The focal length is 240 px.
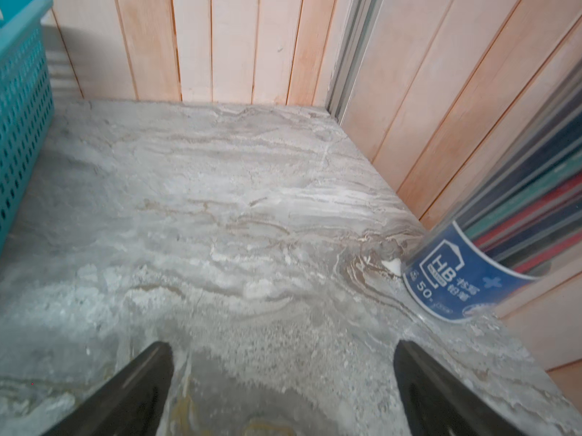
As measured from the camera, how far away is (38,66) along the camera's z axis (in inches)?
9.63

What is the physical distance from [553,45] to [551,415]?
0.280m

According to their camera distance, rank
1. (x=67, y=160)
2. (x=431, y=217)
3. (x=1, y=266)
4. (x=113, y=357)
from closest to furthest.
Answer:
1. (x=113, y=357)
2. (x=1, y=266)
3. (x=67, y=160)
4. (x=431, y=217)

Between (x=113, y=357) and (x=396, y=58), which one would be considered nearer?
(x=113, y=357)

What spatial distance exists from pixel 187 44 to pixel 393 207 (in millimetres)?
361

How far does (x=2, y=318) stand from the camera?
5.99 inches

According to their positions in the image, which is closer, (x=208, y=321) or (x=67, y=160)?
(x=208, y=321)

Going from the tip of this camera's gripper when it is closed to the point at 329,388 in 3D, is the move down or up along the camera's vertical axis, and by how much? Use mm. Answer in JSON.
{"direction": "down", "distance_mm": 52}

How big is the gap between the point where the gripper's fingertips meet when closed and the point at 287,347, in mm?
82

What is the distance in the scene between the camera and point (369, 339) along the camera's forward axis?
0.183m

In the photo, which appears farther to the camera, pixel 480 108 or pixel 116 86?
pixel 116 86

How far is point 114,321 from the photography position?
0.161 meters

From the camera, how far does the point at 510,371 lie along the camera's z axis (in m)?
0.186

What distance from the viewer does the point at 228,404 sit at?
0.143m

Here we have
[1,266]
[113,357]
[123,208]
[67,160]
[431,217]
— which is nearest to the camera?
[113,357]

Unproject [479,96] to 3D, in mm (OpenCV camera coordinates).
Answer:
(208, -125, 269)

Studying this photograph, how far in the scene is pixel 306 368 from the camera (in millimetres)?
163

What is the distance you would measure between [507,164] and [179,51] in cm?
41.3

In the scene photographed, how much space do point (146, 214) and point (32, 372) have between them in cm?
12.2

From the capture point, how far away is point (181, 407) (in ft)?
0.455

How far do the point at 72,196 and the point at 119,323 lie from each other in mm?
137

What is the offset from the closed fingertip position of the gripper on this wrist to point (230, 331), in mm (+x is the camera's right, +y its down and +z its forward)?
(-42, 24, 75)

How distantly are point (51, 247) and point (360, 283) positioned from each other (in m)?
0.250

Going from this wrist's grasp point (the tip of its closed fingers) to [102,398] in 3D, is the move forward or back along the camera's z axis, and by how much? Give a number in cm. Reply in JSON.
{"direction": "back", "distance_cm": 2.8}

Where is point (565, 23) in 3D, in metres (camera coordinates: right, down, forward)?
(0.235, -0.155, 0.209)

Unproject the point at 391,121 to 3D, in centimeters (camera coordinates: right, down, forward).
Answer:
(15.6, -13.9, 37.7)

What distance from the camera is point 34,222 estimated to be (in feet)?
0.651
